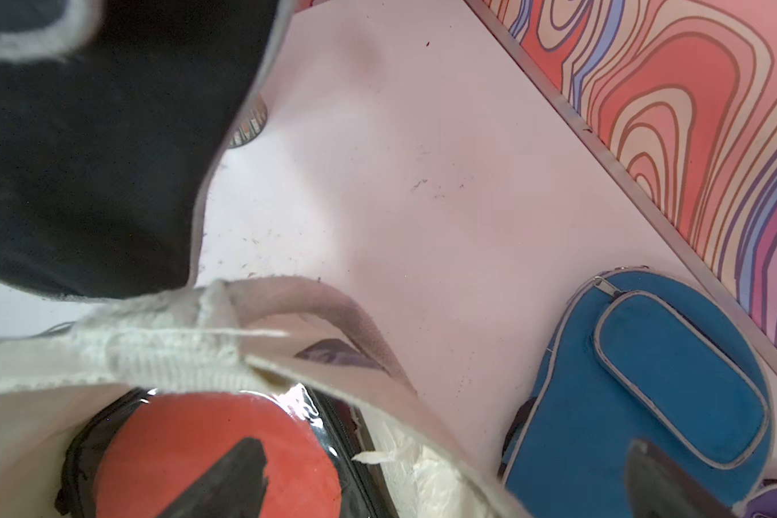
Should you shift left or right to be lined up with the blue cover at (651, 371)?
right
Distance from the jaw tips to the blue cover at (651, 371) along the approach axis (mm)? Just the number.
196
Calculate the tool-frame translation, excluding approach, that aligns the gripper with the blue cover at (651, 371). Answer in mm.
186 right, 162 down
